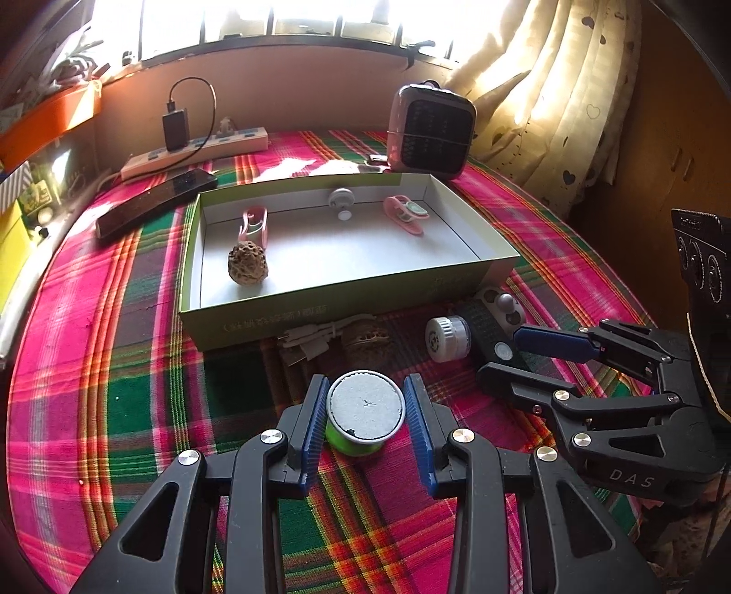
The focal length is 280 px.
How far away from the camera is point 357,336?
0.14 metres

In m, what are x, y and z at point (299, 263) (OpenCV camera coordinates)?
(-0.049, -0.035, 0.204)

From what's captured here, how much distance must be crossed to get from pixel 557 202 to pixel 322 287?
96.5 cm

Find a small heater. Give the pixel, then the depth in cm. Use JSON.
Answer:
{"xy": [430, 129], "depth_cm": 29.9}

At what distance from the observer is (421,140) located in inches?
12.15

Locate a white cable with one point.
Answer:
(315,333)

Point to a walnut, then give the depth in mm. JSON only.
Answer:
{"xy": [247, 263], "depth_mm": 164}

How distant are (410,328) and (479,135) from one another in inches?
25.04

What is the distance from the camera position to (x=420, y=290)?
0.18 metres

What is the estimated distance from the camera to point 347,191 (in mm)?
241

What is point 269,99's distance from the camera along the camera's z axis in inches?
16.60

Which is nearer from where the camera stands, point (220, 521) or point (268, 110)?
point (220, 521)

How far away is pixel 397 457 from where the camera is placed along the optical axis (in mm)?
127

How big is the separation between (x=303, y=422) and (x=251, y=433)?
0.06 metres

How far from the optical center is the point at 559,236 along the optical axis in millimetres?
334

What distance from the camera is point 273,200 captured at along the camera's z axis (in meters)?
0.23

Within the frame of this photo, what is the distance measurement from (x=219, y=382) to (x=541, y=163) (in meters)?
0.89

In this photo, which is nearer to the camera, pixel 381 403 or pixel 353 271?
pixel 381 403

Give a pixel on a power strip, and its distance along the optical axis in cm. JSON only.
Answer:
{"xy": [228, 145], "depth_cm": 33.8}

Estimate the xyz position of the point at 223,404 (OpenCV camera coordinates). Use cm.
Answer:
(-7.6, 5.0, 13.1)

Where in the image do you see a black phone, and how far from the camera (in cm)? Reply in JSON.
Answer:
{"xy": [154, 200], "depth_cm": 23.3}

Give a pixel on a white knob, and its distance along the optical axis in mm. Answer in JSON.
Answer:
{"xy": [339, 200], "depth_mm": 244}

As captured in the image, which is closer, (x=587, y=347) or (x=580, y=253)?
(x=587, y=347)
